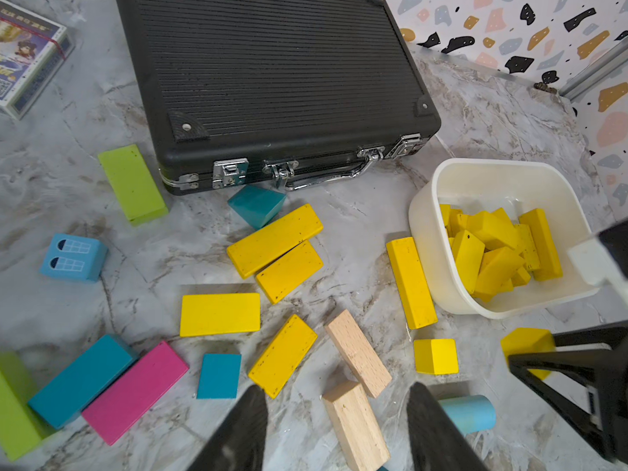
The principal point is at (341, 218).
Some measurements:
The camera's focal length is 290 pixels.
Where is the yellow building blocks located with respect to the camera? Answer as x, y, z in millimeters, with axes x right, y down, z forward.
(177, 19, 320)

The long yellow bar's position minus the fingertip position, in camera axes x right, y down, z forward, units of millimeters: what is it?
(78, 0, 220)

